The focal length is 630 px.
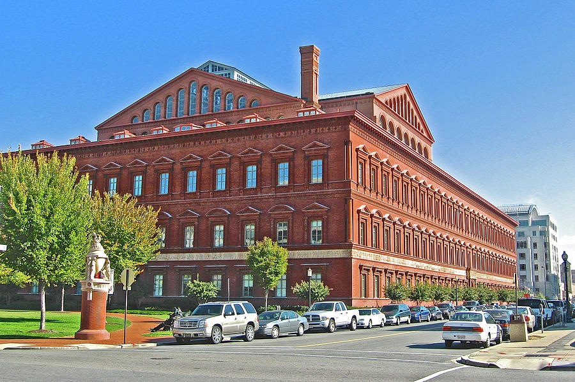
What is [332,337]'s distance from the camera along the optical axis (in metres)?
33.5

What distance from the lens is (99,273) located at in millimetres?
29797

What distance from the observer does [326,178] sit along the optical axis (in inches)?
2154

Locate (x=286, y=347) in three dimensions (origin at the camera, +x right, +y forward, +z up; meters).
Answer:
(-0.04, 25.67, -6.41)

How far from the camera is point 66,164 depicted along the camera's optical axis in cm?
3859

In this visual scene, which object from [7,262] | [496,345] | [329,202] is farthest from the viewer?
[329,202]

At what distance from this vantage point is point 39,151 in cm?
6881

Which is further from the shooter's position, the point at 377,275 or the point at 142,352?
the point at 377,275

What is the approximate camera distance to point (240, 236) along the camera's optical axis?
189 ft

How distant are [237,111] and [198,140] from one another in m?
7.38

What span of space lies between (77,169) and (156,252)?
14.0 m

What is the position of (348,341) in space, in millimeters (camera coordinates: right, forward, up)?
(2883, 29734, -7123)

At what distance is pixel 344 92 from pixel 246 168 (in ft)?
71.0

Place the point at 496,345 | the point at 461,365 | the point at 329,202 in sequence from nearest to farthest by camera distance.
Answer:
the point at 461,365 < the point at 496,345 < the point at 329,202

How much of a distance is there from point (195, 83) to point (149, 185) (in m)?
14.1

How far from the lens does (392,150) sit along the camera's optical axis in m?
64.4

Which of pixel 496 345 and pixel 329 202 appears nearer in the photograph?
pixel 496 345

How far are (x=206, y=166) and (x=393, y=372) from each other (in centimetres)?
4533

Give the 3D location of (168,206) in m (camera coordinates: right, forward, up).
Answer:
(-11.67, 61.97, -1.51)

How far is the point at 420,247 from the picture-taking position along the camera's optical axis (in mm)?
70750

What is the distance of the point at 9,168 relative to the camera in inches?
1426

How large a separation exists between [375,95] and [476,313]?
40842mm

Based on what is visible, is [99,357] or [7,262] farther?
[7,262]
